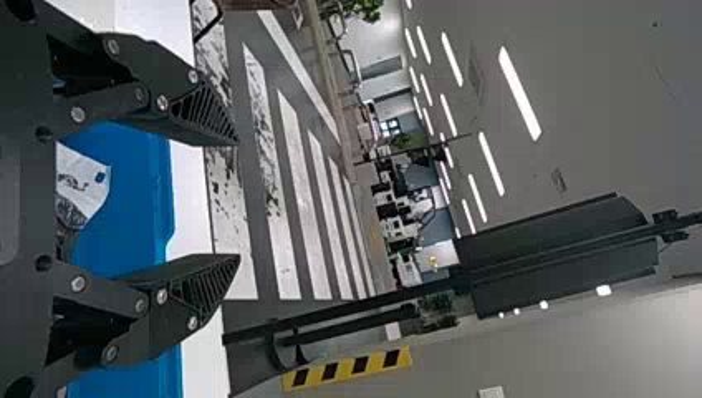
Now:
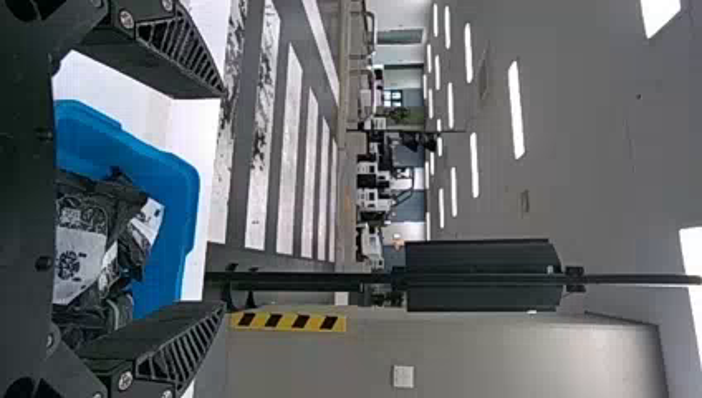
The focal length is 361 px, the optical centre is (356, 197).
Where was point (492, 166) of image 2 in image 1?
[510, 158]
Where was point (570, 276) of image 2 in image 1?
[661, 223]
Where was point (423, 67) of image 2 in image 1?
[410, 90]
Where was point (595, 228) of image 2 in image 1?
[650, 180]
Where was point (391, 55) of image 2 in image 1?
[378, 87]
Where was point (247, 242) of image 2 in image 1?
[282, 294]
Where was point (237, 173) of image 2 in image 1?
[254, 222]
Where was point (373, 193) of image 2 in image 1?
[397, 221]
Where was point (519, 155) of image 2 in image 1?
[536, 136]
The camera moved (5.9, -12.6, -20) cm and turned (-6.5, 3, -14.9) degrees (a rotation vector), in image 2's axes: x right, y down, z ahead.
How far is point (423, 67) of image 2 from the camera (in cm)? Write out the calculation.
In image 1: (410, 90)
Lens distortion: small
Without the rotation = (410, 90) rotated by (6.5, -3, 14.9) degrees = (425, 61)
Shift in y = 61 - 67 = -6 px, too small to triangulate
Depth ~ 784.7 cm
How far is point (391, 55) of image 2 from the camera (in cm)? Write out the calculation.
In image 1: (378, 87)
Lens distortion: small
Without the rotation = (378, 87) rotated by (6.5, -3, 14.9) degrees = (394, 49)
Shift in y = 49 - 55 = -6 px, too small to triangulate
Depth ~ 787.0 cm
